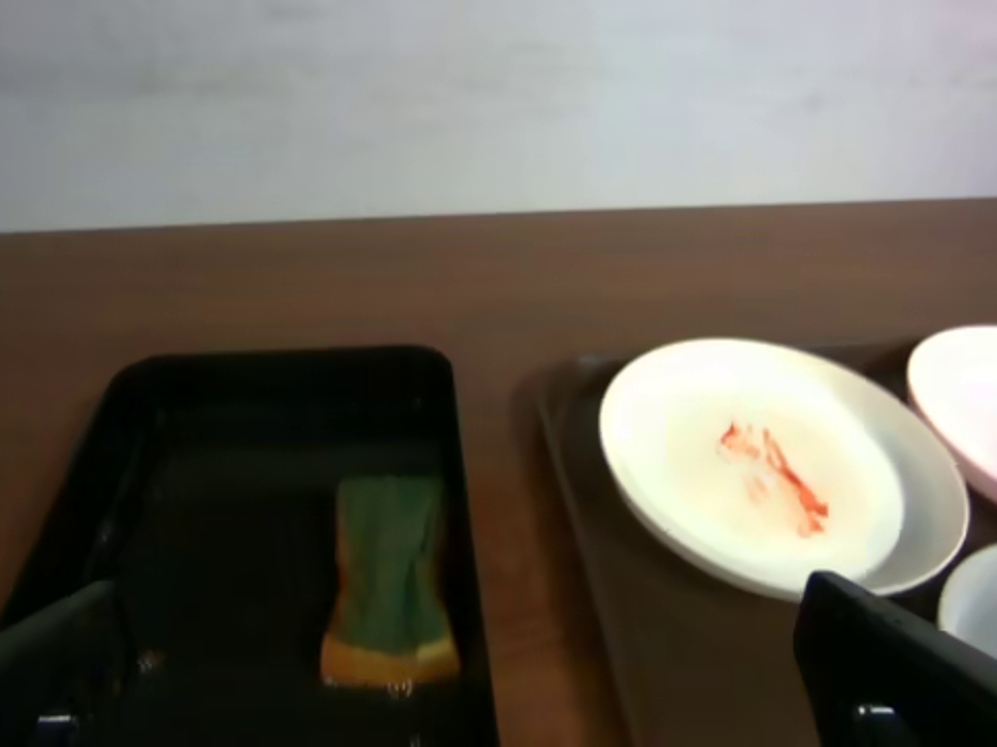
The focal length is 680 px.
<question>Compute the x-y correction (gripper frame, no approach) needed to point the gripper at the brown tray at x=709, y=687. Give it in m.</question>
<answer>0.102 meters to the right, 0.171 meters down</answer>
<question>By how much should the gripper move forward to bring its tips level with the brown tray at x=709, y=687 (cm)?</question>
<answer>approximately 12.6 centimeters</answer>
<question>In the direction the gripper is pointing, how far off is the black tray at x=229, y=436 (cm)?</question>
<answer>approximately 26.1 centimeters</answer>
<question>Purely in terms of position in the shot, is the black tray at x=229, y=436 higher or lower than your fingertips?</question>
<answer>higher</answer>
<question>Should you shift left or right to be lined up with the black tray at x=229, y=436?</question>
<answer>left</answer>
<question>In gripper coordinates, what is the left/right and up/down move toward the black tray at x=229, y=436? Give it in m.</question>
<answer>0.138 meters to the left, 0.130 meters down</answer>
